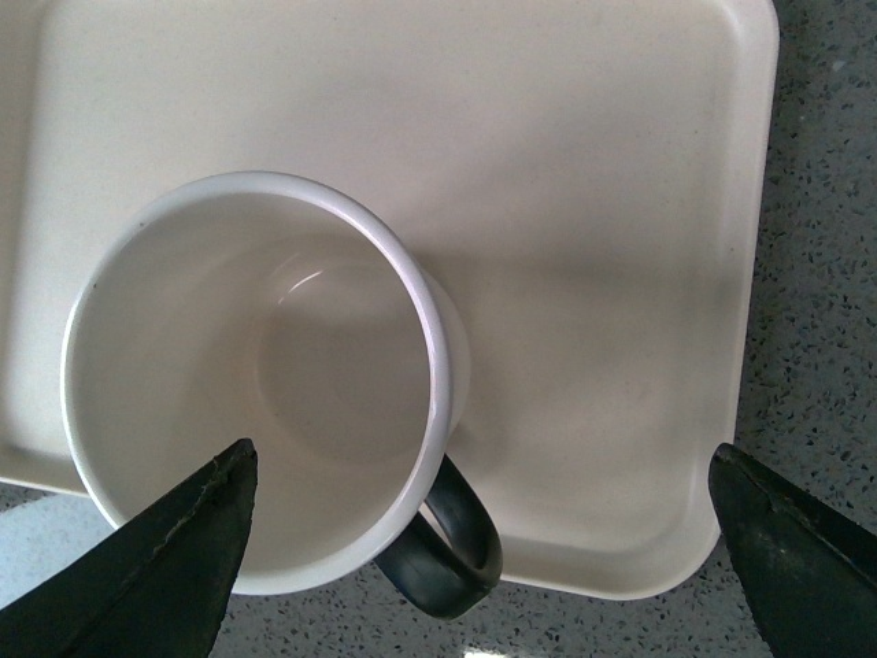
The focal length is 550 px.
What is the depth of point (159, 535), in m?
0.073
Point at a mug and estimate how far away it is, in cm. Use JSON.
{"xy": [256, 309], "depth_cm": 20.4}
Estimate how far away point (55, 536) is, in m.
0.225
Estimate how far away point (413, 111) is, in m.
0.206
